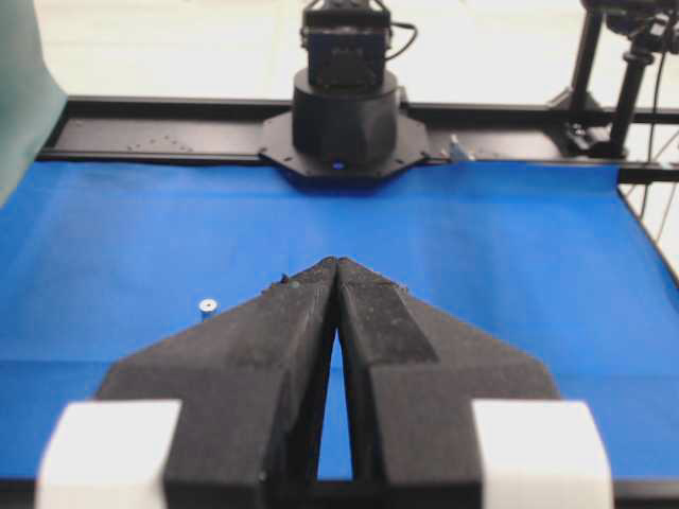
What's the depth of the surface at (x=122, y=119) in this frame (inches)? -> 33.6 inches.
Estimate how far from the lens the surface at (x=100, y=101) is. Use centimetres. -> 85.9 centimetres.
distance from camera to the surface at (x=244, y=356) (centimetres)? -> 6.9 centimetres.
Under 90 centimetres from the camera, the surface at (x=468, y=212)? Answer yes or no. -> Yes.
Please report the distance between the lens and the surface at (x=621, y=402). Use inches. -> 19.4 inches.
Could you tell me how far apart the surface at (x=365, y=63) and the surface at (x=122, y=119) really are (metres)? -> 0.344 metres.
